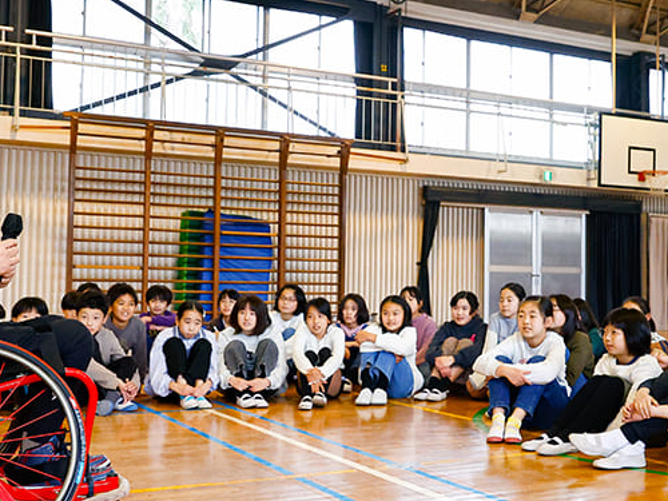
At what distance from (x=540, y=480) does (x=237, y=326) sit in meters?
2.36

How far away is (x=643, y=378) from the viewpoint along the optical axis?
346 centimetres

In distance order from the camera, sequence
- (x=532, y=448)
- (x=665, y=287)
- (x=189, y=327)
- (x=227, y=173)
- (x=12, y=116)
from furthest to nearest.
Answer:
(x=665, y=287) > (x=227, y=173) > (x=12, y=116) > (x=189, y=327) > (x=532, y=448)

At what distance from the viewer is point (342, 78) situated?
9517 millimetres

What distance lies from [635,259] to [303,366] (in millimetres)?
7757

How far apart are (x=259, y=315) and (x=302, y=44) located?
5.71 metres

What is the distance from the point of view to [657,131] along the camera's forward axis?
9.82 m

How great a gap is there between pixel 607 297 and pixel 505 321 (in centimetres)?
644

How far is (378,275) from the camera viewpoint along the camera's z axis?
9239mm

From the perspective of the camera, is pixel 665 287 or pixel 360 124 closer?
pixel 360 124

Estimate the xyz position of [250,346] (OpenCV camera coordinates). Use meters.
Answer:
(-0.54, 0.63, 4.72)

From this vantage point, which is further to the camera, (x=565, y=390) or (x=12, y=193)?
(x=12, y=193)

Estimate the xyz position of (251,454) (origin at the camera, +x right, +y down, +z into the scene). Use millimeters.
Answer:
(-356, 885, 3135)

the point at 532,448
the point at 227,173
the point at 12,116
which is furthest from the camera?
the point at 227,173

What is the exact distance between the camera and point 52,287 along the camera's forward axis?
7.46 m

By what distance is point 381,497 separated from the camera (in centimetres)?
251

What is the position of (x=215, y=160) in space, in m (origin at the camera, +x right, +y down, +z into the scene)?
(-1.25, -0.94, 7.69)

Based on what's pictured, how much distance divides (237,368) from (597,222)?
7.63 metres

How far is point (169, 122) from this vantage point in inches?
293

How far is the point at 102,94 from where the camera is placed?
793 centimetres

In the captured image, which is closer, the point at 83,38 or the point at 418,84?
the point at 83,38

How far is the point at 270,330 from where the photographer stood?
477cm

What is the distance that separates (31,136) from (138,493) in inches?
211
